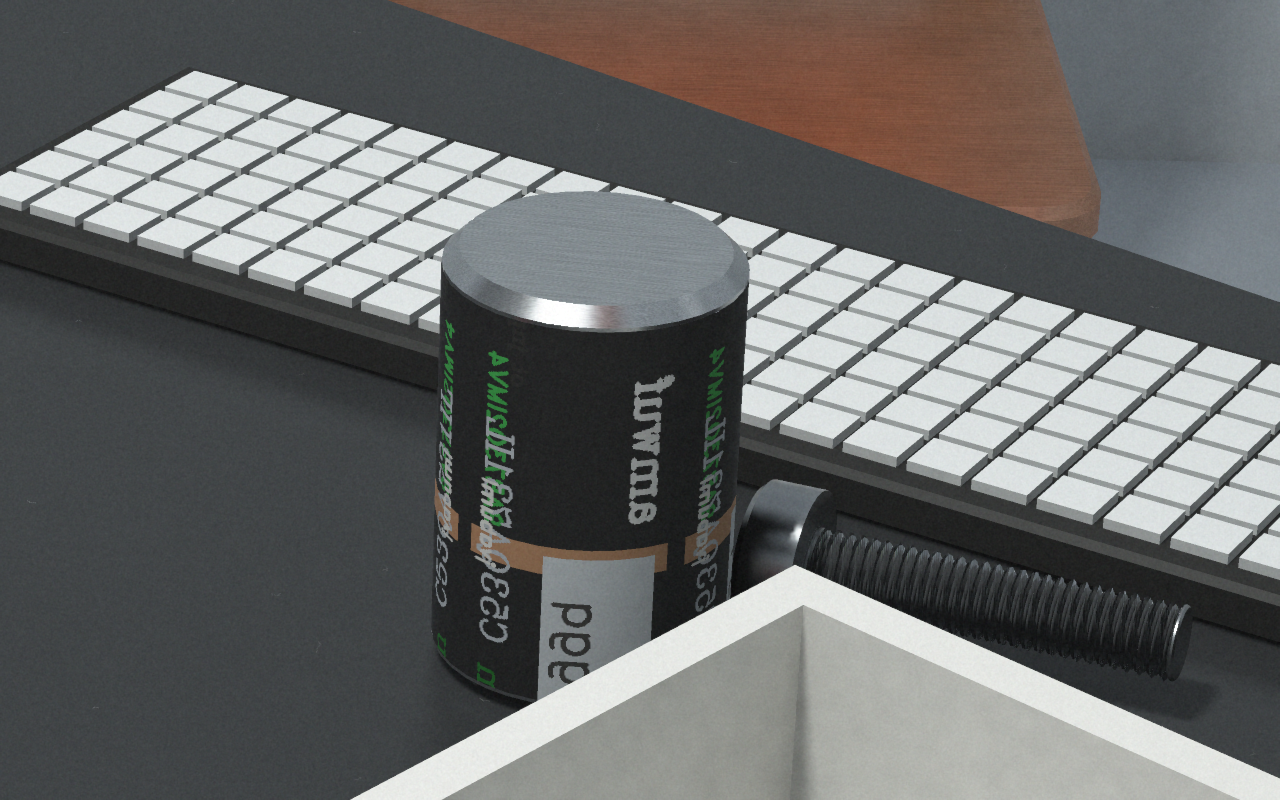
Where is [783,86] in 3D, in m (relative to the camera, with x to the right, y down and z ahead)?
(0.083, -0.180, 2.687)

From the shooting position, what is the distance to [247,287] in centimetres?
131.5

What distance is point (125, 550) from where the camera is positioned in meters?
1.203

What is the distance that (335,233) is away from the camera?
4.408ft

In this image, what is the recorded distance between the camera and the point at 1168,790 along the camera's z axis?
0.982 metres

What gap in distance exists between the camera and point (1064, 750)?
39.30 inches

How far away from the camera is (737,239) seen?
4.437 feet

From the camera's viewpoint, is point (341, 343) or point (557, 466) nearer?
point (557, 466)

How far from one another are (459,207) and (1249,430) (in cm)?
25.1

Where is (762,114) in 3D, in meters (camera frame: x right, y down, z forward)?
(0.069, -0.162, 2.649)

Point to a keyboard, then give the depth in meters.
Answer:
[828,344], 1.292 meters

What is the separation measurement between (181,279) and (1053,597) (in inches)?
11.86

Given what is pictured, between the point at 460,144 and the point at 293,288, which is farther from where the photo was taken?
the point at 460,144

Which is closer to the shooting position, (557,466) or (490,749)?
(490,749)

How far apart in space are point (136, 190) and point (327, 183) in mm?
56

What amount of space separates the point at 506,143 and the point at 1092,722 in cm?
49.8

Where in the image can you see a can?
(583, 434)

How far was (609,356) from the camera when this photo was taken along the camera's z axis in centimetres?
109.1

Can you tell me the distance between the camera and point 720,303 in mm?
1102
